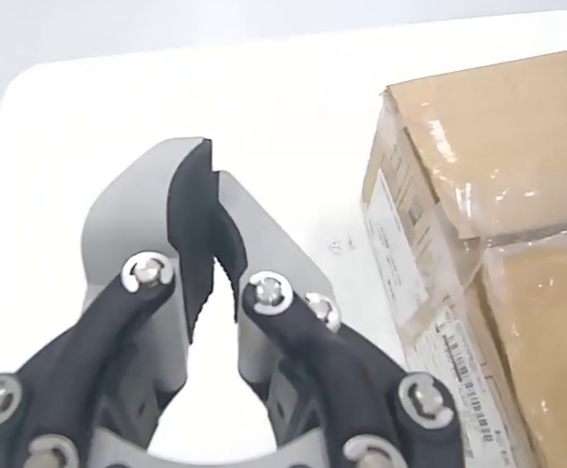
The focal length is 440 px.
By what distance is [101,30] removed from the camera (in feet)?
4.525

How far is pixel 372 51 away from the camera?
51.8 centimetres

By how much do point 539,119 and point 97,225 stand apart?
27.8 cm

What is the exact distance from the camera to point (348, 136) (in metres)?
0.475

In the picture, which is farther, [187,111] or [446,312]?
[187,111]

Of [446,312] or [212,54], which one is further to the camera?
[212,54]

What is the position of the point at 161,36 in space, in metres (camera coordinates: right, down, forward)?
(-0.400, -0.656, 1.363)

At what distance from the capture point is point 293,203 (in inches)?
17.56

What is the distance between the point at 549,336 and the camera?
227mm

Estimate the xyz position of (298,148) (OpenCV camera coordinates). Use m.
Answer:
(0.016, -0.091, 0.470)

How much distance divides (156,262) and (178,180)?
2.6cm

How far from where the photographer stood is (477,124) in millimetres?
281

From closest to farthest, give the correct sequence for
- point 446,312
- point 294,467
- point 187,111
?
point 294,467
point 446,312
point 187,111

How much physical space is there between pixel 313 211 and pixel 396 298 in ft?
0.374

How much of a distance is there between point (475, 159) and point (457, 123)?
1.09 inches

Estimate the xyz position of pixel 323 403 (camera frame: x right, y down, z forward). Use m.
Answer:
(0.006, 0.026, 0.074)

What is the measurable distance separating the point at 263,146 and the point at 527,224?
285mm

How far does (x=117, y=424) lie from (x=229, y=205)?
2.35 inches

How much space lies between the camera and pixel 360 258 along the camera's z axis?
425mm

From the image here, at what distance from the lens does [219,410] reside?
37.5 cm

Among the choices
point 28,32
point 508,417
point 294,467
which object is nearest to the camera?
point 294,467

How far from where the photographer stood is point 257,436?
0.369m
